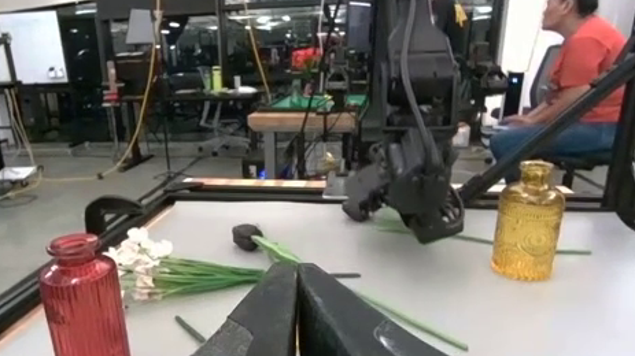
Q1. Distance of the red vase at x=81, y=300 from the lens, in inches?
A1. 11.4 in

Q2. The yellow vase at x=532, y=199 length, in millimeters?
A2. 133 mm

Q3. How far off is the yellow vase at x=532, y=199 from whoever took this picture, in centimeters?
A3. 47.0 cm

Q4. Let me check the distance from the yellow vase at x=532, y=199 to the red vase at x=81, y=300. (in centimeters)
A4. 45.3 cm

